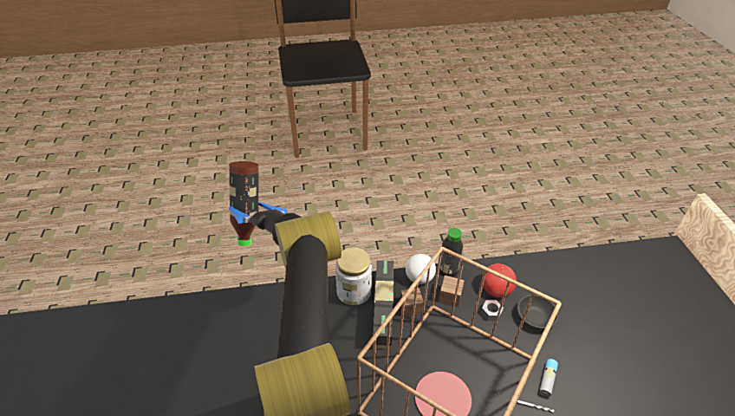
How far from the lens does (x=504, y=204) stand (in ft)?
8.208

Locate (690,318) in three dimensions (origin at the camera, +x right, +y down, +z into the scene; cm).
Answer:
(68.6, 23.5, 107.6)

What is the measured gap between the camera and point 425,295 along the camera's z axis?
3.265ft

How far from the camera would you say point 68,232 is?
7.676 ft

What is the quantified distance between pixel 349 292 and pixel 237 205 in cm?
30.6

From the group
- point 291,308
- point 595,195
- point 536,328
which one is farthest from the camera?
point 595,195

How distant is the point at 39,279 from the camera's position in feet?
7.022

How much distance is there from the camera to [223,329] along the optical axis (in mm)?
1047

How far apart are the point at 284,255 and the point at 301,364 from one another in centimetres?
29.0

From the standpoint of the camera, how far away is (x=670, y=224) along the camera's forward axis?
2408 millimetres

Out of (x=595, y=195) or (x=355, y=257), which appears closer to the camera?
(x=355, y=257)

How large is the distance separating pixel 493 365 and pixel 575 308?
0.241m

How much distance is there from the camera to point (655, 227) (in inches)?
94.13

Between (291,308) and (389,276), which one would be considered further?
(389,276)

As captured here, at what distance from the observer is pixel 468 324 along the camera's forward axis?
3.449ft

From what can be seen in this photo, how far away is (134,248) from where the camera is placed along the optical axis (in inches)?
89.46

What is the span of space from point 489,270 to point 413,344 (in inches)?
9.19

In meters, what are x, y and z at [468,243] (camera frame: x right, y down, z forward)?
(0.460, 0.164, 2.306)

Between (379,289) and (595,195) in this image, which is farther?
(595,195)

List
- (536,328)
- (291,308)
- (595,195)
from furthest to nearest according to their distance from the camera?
(595,195)
(536,328)
(291,308)

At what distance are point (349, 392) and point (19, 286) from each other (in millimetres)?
1834

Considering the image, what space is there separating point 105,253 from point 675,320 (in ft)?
7.103

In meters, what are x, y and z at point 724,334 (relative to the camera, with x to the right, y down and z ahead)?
(0.737, 0.263, 1.047)
